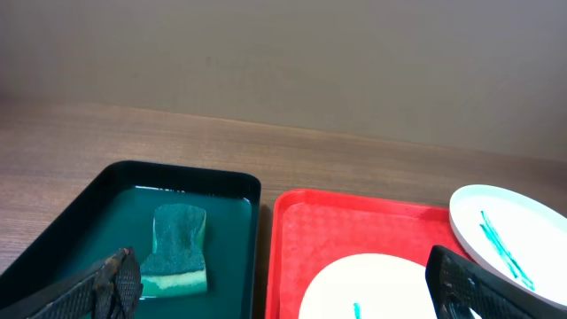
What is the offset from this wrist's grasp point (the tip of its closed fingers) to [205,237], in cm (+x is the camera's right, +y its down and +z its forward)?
(-8.4, 5.1, 21.9)

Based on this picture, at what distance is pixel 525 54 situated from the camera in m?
0.561

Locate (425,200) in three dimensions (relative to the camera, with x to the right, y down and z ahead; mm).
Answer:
(223, 64, 452)

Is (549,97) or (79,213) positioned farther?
(549,97)

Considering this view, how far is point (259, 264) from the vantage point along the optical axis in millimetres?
299

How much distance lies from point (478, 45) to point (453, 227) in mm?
395

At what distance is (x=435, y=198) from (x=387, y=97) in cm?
23.7

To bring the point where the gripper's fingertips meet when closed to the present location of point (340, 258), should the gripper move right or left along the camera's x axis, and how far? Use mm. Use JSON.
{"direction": "right", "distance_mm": 64}

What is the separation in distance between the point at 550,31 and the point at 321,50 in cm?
43.7

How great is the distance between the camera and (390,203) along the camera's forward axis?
402mm

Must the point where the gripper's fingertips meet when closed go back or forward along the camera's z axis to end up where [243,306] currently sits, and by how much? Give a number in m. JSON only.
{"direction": "forward", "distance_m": 0.158}

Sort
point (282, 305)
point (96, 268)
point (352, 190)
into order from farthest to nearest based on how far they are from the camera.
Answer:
1. point (352, 190)
2. point (282, 305)
3. point (96, 268)

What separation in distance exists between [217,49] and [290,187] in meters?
0.303

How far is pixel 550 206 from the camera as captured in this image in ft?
1.628

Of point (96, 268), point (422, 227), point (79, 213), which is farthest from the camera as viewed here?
point (422, 227)

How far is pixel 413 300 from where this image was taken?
282 millimetres

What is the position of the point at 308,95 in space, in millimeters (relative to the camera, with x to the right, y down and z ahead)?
(50, -133, 588)

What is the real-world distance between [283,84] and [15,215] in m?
0.447

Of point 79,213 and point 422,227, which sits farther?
point 422,227

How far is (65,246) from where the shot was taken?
26.9cm

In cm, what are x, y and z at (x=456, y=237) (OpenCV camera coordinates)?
(21.5, 9.6, 35.5)

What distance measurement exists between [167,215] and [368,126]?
1.543 feet

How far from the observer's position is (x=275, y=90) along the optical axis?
1.907ft

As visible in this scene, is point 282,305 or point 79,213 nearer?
point 282,305

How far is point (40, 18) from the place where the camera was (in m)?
0.501

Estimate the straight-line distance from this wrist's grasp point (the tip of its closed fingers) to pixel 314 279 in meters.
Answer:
0.186

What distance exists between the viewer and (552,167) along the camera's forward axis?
2.145ft
